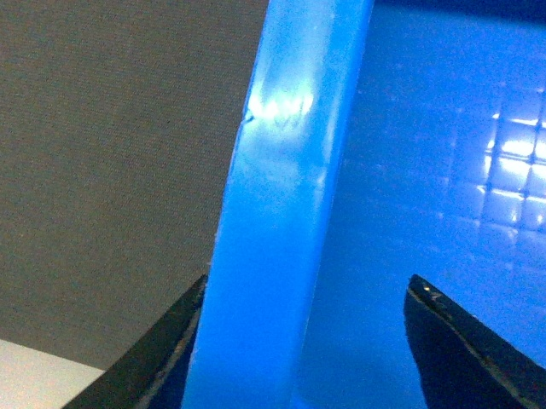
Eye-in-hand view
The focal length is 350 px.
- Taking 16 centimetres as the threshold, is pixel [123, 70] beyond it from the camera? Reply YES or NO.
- YES.
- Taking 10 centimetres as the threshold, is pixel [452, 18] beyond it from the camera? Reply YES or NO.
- YES.
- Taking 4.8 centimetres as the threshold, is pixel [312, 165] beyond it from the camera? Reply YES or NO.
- YES.
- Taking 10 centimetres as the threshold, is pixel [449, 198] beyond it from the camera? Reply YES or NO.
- YES.
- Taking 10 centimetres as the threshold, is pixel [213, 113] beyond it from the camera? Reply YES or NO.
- YES.
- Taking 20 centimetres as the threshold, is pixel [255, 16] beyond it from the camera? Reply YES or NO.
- YES.
